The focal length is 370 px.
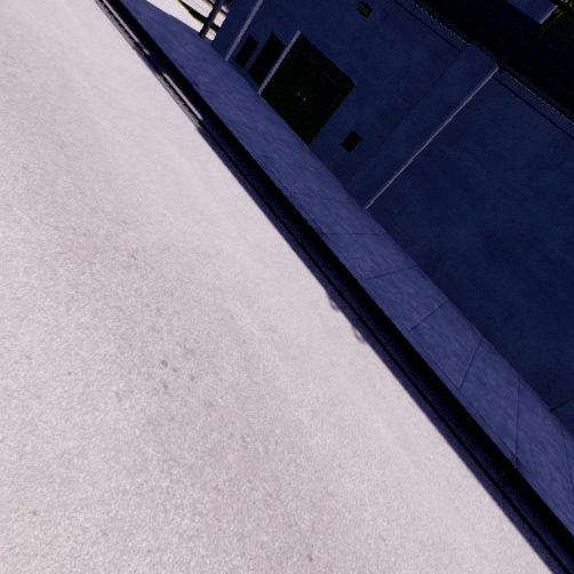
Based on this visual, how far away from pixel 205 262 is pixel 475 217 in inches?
306

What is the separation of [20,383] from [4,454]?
0.45 m

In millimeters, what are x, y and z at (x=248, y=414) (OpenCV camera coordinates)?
(-352, 1188, 3568)

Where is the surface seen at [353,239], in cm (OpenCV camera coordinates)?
(155, -111, 828)

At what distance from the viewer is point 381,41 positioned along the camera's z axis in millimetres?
10109

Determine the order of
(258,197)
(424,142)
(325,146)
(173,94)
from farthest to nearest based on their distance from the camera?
(325,146) > (424,142) > (173,94) > (258,197)

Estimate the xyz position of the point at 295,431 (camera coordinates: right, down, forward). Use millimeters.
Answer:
(95, 1436, 3787)

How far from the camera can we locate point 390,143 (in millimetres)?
10140

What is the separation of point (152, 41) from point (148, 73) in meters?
1.84

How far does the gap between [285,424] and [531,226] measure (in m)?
8.34

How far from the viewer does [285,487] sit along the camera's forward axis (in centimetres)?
330

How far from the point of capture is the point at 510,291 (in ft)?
30.1

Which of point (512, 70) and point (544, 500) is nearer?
point (544, 500)

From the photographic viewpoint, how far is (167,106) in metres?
7.36

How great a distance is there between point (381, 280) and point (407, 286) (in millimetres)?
1215

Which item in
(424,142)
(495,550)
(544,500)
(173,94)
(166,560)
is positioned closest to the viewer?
(166,560)

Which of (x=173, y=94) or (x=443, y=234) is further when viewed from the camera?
(x=443, y=234)

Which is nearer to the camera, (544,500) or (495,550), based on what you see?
(495,550)

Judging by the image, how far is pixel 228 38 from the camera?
12871mm

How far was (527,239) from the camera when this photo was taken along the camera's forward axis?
8.80 metres

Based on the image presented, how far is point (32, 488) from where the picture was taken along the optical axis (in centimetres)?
227

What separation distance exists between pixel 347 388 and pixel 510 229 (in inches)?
276

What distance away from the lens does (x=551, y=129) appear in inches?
323
